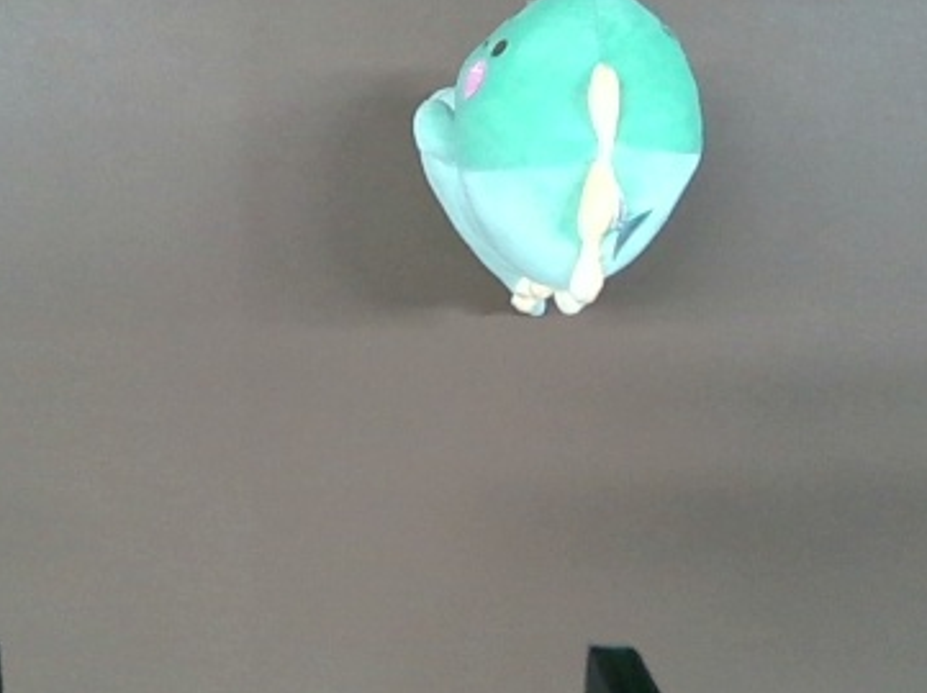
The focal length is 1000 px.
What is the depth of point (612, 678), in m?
0.137
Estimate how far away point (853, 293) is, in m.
0.573
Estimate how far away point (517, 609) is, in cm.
60.6
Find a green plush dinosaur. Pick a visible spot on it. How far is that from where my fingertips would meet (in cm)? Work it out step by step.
Where the fingertips would meet: at (303, 671), depth ≈ 16.4 cm
Green plush dinosaur: at (563, 137), depth ≈ 38.9 cm
Forward = object depth - fingertip depth = 38.9 - 16.4 = 22.5 cm
Right of the fingertips ≈ 8.7 cm
Down from the fingertips ≈ -12.7 cm
Straight-line distance = sqrt(forward^2 + right^2 + down^2) = sqrt(22.5^2 + 8.7^2 + (-12.7)^2) = 27.3 cm
